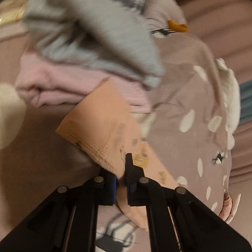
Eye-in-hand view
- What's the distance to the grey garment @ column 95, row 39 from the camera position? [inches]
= 3.6
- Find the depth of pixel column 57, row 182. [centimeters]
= 8.7
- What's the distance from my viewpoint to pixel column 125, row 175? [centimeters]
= 9.5
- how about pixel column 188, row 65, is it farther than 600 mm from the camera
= No
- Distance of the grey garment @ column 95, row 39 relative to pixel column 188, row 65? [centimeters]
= 30.3
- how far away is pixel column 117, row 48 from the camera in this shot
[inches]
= 4.2
